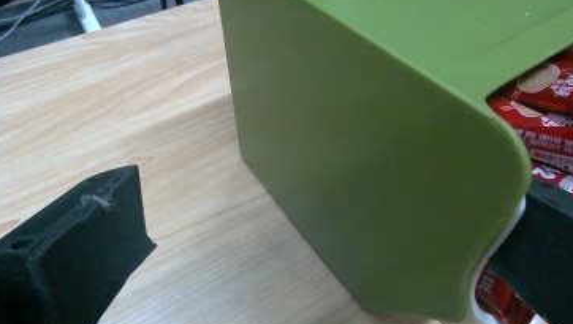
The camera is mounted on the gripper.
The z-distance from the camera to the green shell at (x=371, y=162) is 10.7 cm.
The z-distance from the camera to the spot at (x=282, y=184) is 18.2 cm.
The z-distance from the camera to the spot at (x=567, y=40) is 8.5 cm.
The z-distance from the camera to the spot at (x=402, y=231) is 10.8 cm.
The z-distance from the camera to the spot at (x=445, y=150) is 8.0 cm.
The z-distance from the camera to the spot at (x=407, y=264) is 11.4 cm.
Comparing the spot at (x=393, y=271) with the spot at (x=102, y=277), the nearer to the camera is the spot at (x=102, y=277).
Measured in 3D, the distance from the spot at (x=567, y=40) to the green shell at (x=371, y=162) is 5.6 cm.
